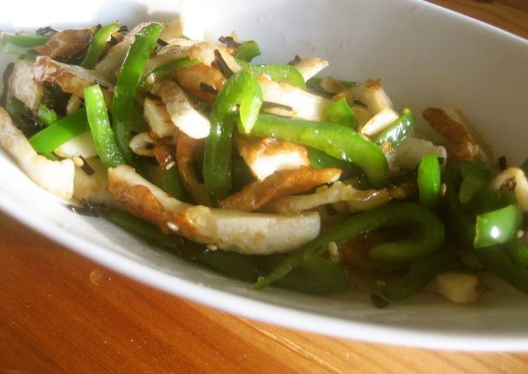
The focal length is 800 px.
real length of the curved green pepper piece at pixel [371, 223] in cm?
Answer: At full length, the curved green pepper piece at pixel [371, 223] measures close to 5.5 centimeters.
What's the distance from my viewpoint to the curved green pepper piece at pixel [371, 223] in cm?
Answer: The curved green pepper piece at pixel [371, 223] is at a depth of 22.3 centimeters.
